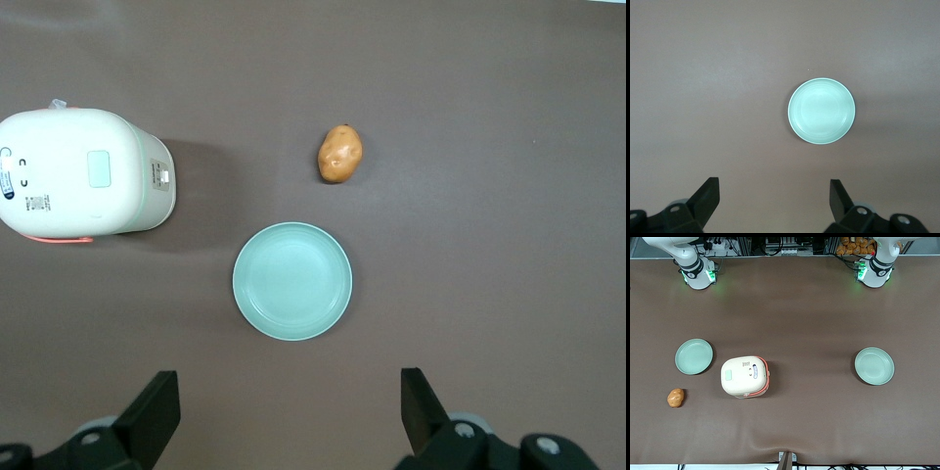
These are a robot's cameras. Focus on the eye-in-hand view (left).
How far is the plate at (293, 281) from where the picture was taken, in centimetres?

64.4 centimetres.

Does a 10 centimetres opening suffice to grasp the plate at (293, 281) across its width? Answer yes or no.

No.

